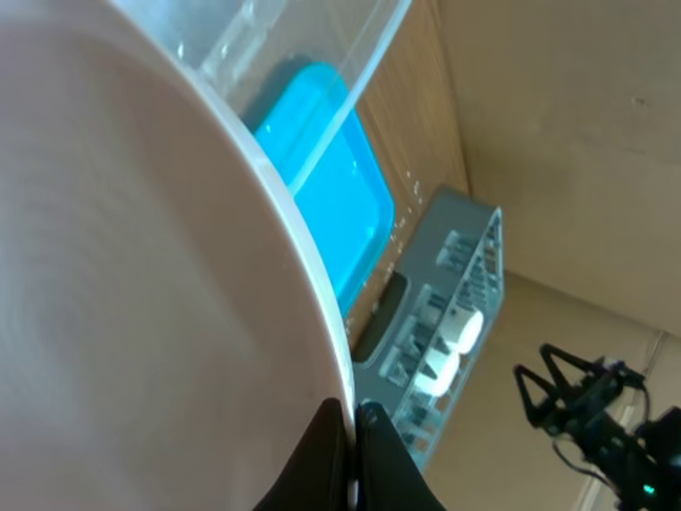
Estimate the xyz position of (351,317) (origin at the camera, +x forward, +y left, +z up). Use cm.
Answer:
(64.0, -1.6, -8.6)

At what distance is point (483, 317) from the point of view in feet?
3.40

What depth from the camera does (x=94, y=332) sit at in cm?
12.4

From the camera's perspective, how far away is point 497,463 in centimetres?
107.8

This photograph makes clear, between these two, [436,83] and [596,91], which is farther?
[436,83]

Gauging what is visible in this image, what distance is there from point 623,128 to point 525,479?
33.24 inches

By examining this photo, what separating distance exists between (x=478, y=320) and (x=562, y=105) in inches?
21.39

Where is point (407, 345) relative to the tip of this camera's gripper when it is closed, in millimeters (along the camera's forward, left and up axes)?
(584, -99, -99)

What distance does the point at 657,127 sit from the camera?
520mm

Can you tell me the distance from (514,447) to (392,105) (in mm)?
908

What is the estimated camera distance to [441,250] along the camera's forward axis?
70.8 centimetres

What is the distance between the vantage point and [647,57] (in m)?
0.45

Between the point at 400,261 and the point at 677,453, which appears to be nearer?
the point at 677,453

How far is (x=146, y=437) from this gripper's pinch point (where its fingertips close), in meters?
0.07

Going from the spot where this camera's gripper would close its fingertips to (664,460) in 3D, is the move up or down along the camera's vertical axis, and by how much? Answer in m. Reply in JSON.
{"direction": "down", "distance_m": 0.211}

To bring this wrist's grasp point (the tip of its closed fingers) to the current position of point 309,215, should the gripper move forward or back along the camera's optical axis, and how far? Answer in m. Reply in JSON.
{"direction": "forward", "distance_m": 0.359}

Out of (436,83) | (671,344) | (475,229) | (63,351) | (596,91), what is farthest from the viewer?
(671,344)

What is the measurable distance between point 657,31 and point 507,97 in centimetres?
20.1

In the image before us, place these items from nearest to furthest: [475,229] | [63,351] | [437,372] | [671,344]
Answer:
[63,351], [475,229], [437,372], [671,344]

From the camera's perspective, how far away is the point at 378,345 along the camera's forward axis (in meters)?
0.68

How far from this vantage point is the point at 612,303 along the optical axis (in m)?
1.03

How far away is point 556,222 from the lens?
837mm

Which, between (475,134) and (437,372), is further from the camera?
(437,372)

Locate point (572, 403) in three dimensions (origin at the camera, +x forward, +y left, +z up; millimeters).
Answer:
(556, -286, -183)

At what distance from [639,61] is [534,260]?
0.64 metres

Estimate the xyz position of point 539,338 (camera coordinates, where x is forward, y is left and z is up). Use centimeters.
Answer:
(111.2, -48.9, -20.3)

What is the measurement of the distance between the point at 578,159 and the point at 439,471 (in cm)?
82.2
